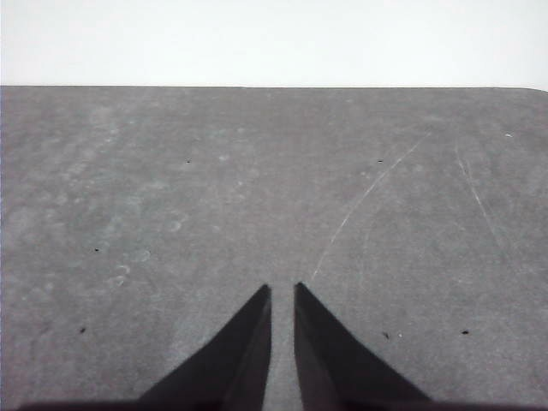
> The spot at (276, 19) and the spot at (69, 187): which of them is farther from the lens?
spot at (276, 19)
> Depth reading at the spot at (349, 392) in inches? Leave out the unit.
2.7
> Quick one: depth of the spot at (69, 162) in inches? Leave out the unit.
17.4
> Along the viewing direction, how far away is the spot at (226, 129) in inches? Leave out the unit.
20.8
> quick q: the spot at (224, 140) farther from cam than the spot at (535, 88)? Write 1 for yes and 0 for no.
0
> Work out how far the spot at (224, 140) is from the spot at (69, 162). Report lengths in inches. Leave out the unit.
7.1
